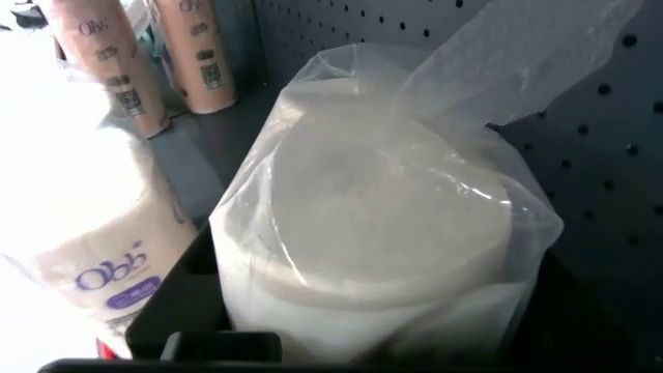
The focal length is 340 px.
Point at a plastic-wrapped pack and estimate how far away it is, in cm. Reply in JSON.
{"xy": [97, 234], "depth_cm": 13.6}
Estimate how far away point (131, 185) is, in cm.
14.8
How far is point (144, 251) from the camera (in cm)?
15.5
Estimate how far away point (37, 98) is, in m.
0.202
